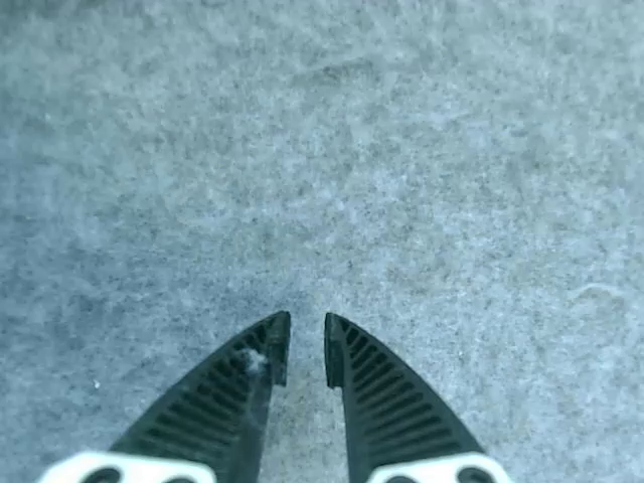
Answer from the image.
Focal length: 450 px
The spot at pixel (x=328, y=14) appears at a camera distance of 17.3 cm.
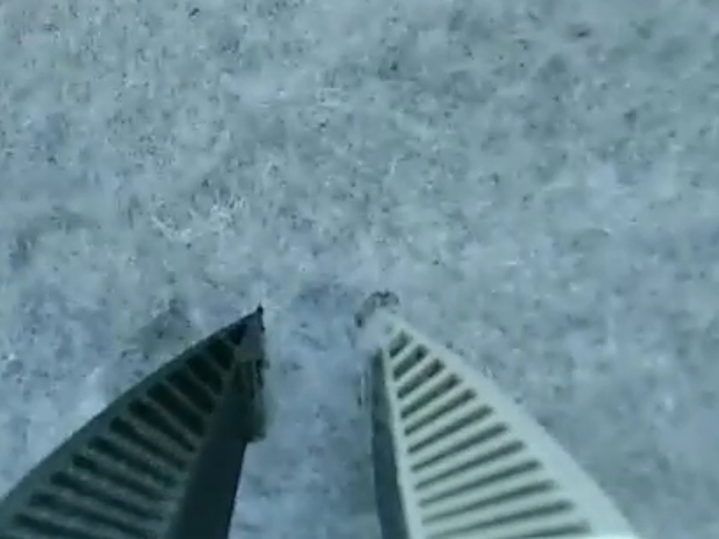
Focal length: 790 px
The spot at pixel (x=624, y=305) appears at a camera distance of 11.6 cm.
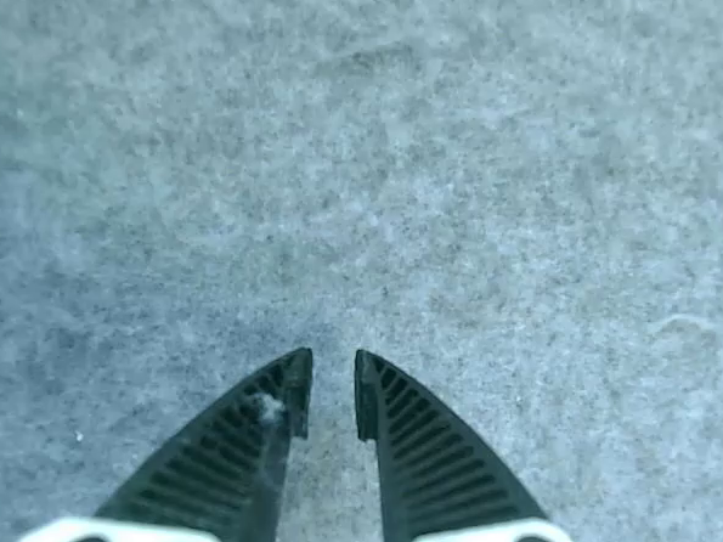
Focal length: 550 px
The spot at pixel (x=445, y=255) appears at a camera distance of 16.5 cm.
